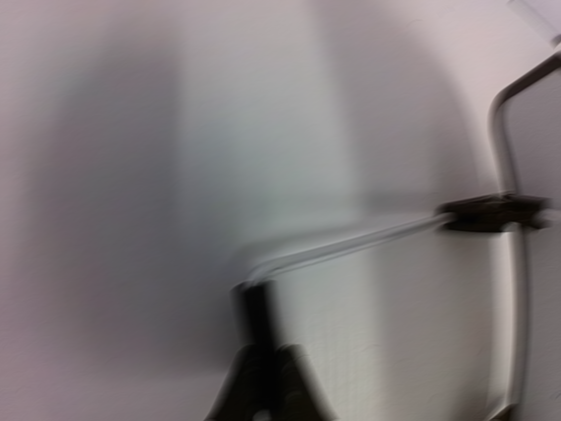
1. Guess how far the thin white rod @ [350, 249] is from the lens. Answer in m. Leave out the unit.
0.112
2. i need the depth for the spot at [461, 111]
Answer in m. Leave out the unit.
0.146
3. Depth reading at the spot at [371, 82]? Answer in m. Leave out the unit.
0.126
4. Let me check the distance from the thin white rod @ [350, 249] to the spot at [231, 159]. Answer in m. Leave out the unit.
0.056
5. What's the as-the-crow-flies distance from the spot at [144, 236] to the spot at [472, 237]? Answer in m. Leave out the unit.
0.157
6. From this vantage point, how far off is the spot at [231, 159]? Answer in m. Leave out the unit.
0.102
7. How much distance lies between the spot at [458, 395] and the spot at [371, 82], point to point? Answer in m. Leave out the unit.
0.178
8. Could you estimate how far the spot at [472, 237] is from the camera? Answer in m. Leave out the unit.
0.137
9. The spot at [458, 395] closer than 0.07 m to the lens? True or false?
false
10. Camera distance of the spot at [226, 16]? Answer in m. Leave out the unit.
0.108
